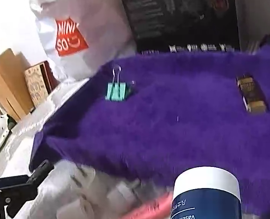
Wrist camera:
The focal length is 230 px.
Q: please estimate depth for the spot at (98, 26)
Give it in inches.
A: 17.2 inches
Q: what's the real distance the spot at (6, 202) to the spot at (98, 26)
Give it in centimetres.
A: 34.2 centimetres
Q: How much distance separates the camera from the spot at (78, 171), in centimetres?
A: 24.1 centimetres
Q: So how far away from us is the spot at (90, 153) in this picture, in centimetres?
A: 25.0 centimetres
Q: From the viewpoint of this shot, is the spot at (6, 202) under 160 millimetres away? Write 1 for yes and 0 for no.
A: 0
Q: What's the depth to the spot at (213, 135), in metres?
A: 0.238 metres
